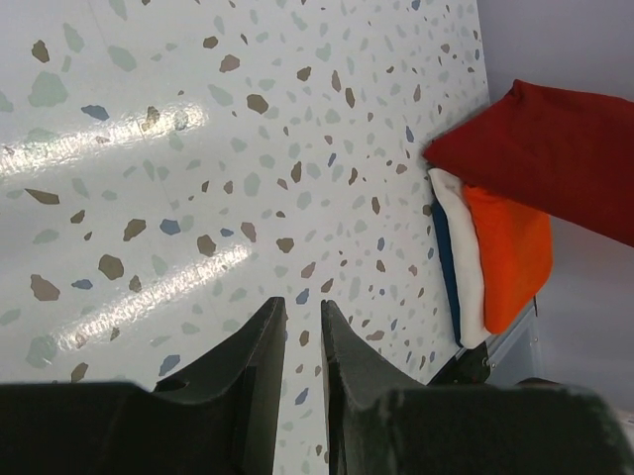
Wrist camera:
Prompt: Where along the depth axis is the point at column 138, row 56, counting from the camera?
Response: 10.6 inches.

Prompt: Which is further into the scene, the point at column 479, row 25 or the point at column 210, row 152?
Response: The point at column 479, row 25.

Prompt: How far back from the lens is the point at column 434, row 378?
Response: 21.2 inches.

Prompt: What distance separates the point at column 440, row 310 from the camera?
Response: 21.2 inches.

